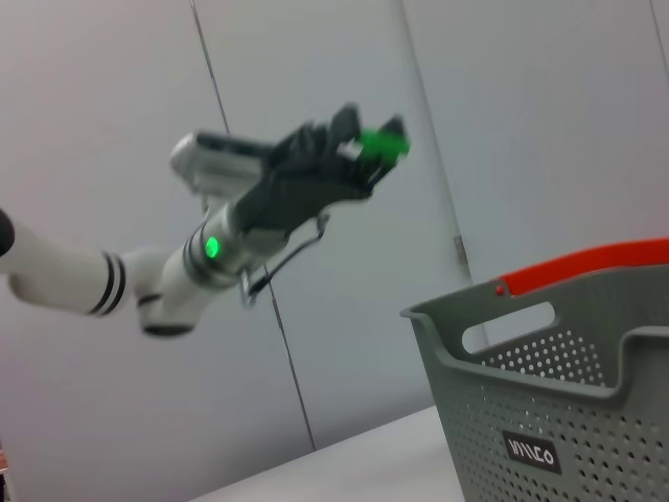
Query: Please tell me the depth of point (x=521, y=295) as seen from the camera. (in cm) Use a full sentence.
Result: In this image, the depth of point (x=521, y=295) is roughly 64.3 cm.
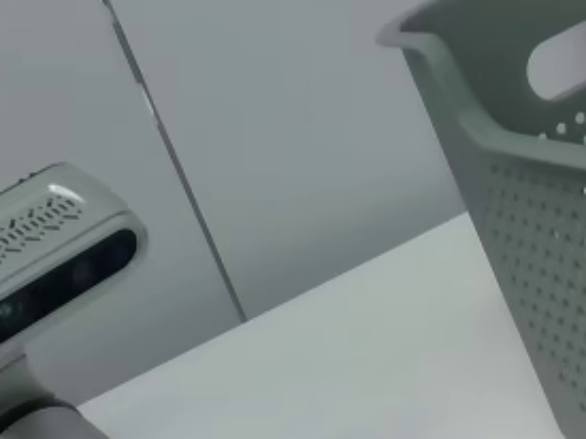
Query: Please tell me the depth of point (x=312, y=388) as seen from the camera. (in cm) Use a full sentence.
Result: In this image, the depth of point (x=312, y=388) is roughly 71.4 cm.
